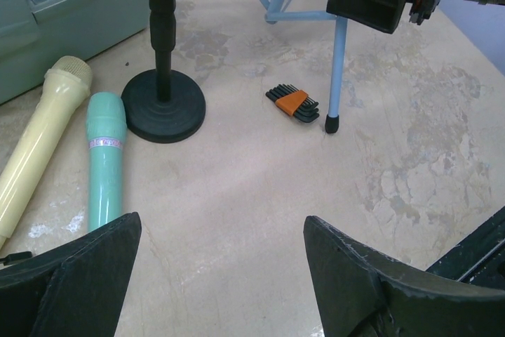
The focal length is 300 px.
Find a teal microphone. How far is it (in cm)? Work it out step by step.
Pixel: (105, 115)
Edges: (90, 162), (121, 161)
Apparent size = √((121 - 90)² + (162 - 161)²) = 31 px
Physical size ≈ 3.2 cm
Depth = focal length · physical size / apparent size = 300 · 3.2 / 31 = 31.0 cm
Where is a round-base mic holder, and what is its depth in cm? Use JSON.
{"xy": [167, 121], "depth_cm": 37.9}
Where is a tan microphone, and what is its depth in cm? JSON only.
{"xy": [68, 76], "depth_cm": 34.2}
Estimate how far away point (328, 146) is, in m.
0.433
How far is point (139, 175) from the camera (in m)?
0.361
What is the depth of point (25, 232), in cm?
31.1
